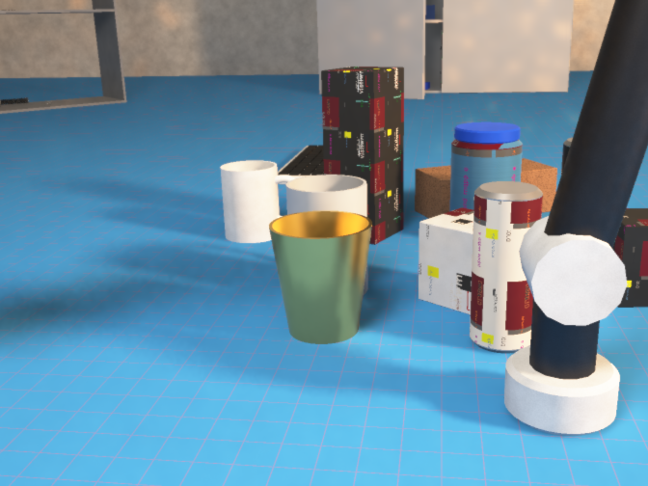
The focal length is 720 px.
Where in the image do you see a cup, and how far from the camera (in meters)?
(321,272), 0.589 meters

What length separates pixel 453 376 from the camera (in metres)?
0.556

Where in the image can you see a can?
[501,265]

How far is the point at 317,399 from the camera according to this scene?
52.9 centimetres

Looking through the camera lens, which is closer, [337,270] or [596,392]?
[596,392]

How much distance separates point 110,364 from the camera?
1.955ft

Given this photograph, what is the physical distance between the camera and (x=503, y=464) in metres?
0.446

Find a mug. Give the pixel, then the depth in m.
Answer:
[250,199], 0.888 m

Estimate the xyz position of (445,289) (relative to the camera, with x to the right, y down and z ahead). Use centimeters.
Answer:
(11.5, 4.4, 68.1)

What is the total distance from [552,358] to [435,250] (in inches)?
8.72

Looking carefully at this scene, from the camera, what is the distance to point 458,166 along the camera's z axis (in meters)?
0.855

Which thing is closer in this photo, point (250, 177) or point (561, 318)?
point (561, 318)

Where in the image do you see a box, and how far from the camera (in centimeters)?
(367, 138), 84.7 centimeters

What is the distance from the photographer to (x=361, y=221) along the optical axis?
2.095 feet

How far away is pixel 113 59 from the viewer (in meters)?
2.526

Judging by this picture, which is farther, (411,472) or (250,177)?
(250,177)

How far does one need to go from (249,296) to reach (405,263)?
188mm

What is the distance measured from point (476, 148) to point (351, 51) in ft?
5.713

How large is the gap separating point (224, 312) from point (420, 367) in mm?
212

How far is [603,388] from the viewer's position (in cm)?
46.5

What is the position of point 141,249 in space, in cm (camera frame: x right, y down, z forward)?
(-22.4, 0.8, 89.3)
